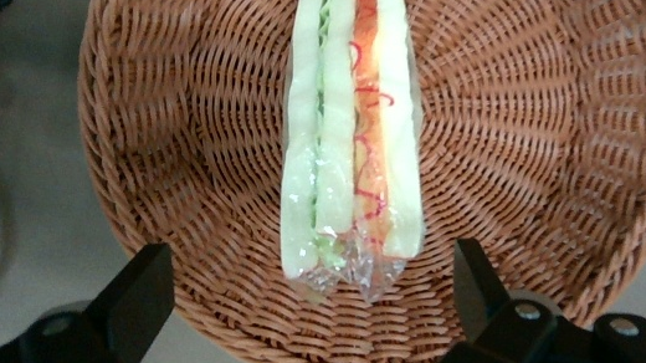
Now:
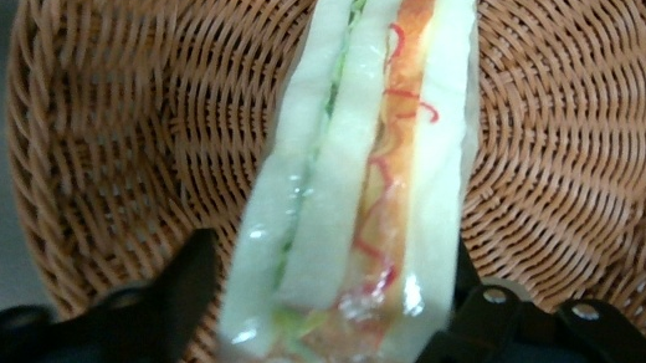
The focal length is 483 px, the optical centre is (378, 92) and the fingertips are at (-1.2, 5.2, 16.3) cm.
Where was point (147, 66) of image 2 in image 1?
[173, 92]
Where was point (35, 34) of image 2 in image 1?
[93, 82]
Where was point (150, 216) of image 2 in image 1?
[194, 202]
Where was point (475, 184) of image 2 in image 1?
[431, 145]
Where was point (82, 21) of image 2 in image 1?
[123, 68]
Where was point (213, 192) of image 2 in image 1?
[236, 178]
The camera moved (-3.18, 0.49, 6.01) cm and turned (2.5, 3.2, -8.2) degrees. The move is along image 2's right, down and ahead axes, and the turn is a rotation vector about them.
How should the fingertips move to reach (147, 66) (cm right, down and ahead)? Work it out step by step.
Same point in image 1: (173, 92)
Lens distortion: small
With the camera's turn undone = (173, 92) rotated by (-2.5, -3.2, 8.2) degrees = (141, 81)
Parallax in y = 81 - 66 = 15 px
Pixels from centre = 81 - 92 = -11 px
Depth = (focal length × move down - pixels from centre × move ahead) / parallax = (483 × 0.49 - (-11) × 6.01) / 15 = (236.67 - (-66.11)) / 15 = 302.78 / 15 = 20.2 cm
Right of the camera = (x - centre x) × depth / focal length = (147 - 378) × 20.2 / 483 = -9.7 cm
Down from the camera = (y - centre y) × depth / focal length = (66 - 92) × 20.2 / 483 = -1.1 cm
Offset = (right, down, depth) - fingertips = (-9.7, -1.1, 20.2) - (-1.2, 5.2, 16.3) = (-8.5, -6.3, 3.9) cm
Is that point where the fingertips would close? no
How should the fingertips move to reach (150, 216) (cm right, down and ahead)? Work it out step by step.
Same point in image 1: (194, 202)
Lens distortion: small
With the camera's turn undone = (194, 202) rotated by (-2.5, -3.2, 8.2) degrees = (144, 197)
Parallax in y = 197 - 216 = -19 px
Pixels from centre = 197 - 92 = 105 px
Depth = (focal length × move down - pixels from centre × move ahead) / parallax = (483 × 0.49 - 105 × 6.01) / (-19) = (236.67 - 631.05) / (-19) = -394.38 / (-19) = 20.8 cm
Right of the camera = (x - centre x) × depth / focal length = (150 - 378) × 20.8 / 483 = -9.8 cm
Down from the camera = (y - centre y) × depth / focal length = (216 - 92) × 20.8 / 483 = 5.3 cm
Offset = (right, down, depth) - fingertips = (-9.8, 5.3, 20.8) - (-1.2, 5.2, 16.3) = (-8.6, 0.1, 4.5) cm
Is that point where the fingertips would close? no
